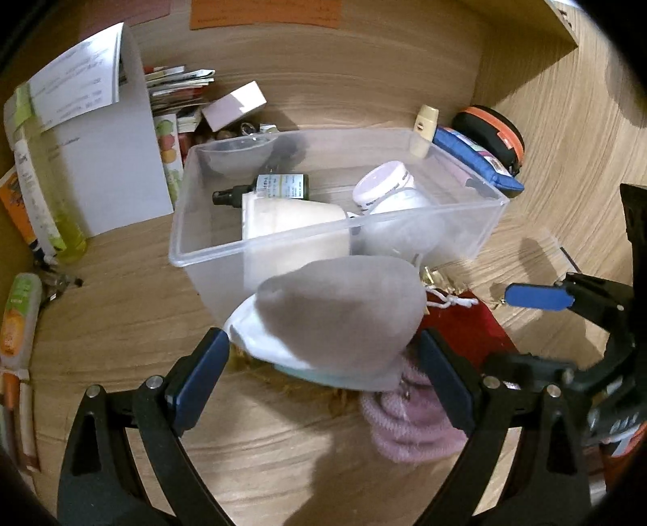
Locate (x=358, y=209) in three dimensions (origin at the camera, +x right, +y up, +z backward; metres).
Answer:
(0.038, 0.056, -0.257)

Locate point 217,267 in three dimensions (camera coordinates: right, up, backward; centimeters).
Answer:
(-5.0, -0.2, -11.1)

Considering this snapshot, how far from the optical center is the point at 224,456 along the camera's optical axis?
98mm

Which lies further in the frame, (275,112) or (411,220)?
(275,112)

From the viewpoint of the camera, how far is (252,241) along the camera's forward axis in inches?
4.39

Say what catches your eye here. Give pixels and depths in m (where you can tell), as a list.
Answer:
- clear bin (464,211)
- grey pouch (339,311): 0.101 m
- orange note (263,12)

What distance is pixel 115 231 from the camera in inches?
8.32

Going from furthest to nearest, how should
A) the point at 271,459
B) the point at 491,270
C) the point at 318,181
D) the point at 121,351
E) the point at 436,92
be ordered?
the point at 436,92 → the point at 318,181 → the point at 491,270 → the point at 121,351 → the point at 271,459

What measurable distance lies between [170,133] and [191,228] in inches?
5.62

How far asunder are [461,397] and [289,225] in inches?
4.55

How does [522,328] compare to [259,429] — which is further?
[522,328]

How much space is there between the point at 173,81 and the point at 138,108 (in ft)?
0.208

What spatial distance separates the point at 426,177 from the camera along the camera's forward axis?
0.263 metres

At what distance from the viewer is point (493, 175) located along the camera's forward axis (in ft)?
0.954

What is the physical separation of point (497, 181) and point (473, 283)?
0.687ft

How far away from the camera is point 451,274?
20.5 centimetres

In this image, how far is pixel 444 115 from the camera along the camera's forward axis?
0.394m

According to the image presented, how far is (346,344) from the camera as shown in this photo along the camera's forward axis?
101 mm
